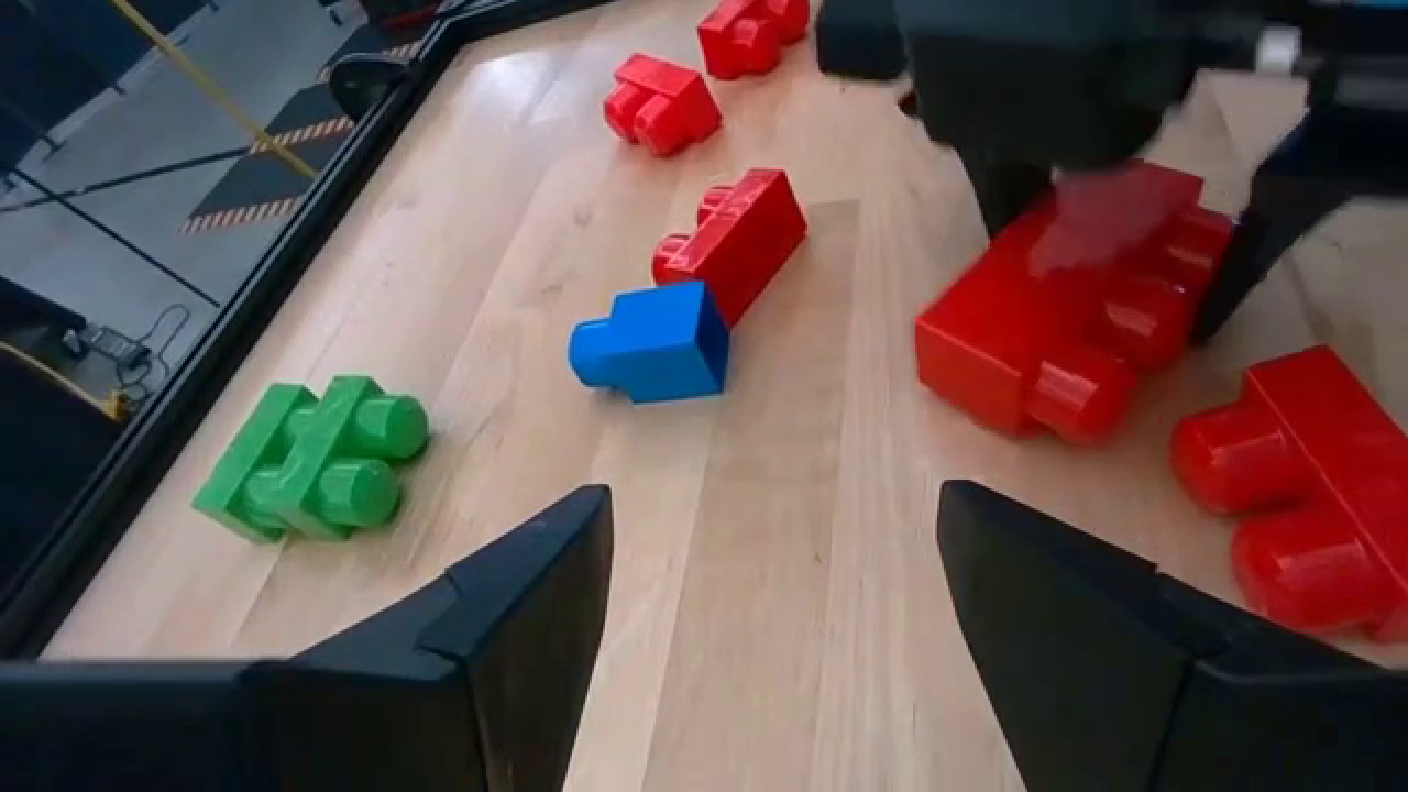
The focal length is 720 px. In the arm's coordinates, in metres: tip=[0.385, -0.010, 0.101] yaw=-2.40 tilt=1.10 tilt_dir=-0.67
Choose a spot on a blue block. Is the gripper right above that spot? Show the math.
Blue block: at (647, 353)
Spot straight below the gripper: (872, 736)
Error right in the picture ~ -0.058 m
Error up in the picture ~ 0.129 m
Picture right, in the arm's axes = (cos(yaw), sin(yaw)) = (cos(-2.40), sin(-2.40)) = (-0.737, -0.675)
Picture up, in the arm's axes = (-sin(yaw), cos(yaw)) = (0.675, -0.737)
Move = error right * picture right + error up * picture up = -0.058 * (-0.737, -0.675) + 0.129 * (0.675, -0.737) = (0.130, -0.056) m
New position = tip + move = (0.385, -0.010) + (0.130, -0.056) = (0.515, -0.066) m
Distance to move = sqrt(0.130**2 + (-0.056)**2) = 0.142 m
Lined up (within 0.02 m)? 0.142 >= 0.02, so no
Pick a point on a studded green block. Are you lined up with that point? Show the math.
Studded green block: at (300, 480)
Spot straight below the gripper: (872, 736)
Error right in the picture ~ -0.206 m
Error up in the picture ~ 0.104 m
Picture right, in the arm's axes = (cos(yaw), sin(yaw)) = (cos(-2.40), sin(-2.40)) = (-0.737, -0.675)
Picture up, in the arm's axes = (-sin(yaw), cos(yaw)) = (0.675, -0.737)
Move = error right * picture right + error up * picture up = -0.206 * (-0.737, -0.675) + 0.104 * (0.675, -0.737) = (0.222, 0.062) m
New position = tip + move = (0.385, -0.010) + (0.222, 0.062) = (0.607, 0.052) m
Distance to move = sqrt(0.222**2 + 0.062**2) = 0.230 m
Lined up (within 0.02 m)? 0.230 >= 0.02, so no
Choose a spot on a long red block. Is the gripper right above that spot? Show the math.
Long red block: at (663, 111)
Spot straight below the gripper: (872, 736)
Error right in the picture ~ -0.059 m
Error up in the picture ~ 0.302 m
Picture right, in the arm's axes = (cos(yaw), sin(yaw)) = (cos(-2.40), sin(-2.40)) = (-0.737, -0.675)
Picture up, in the arm's axes = (-sin(yaw), cos(yaw)) = (0.675, -0.737)
Move = error right * picture right + error up * picture up = -0.059 * (-0.737, -0.675) + 0.302 * (0.675, -0.737) = (0.247, -0.183) m
New position = tip + move = (0.385, -0.010) + (0.247, -0.183) = (0.632, -0.193) m
Distance to move = sqrt(0.247**2 + (-0.183)**2) = 0.307 m
Lined up (within 0.02 m)? 0.307 >= 0.02, so no
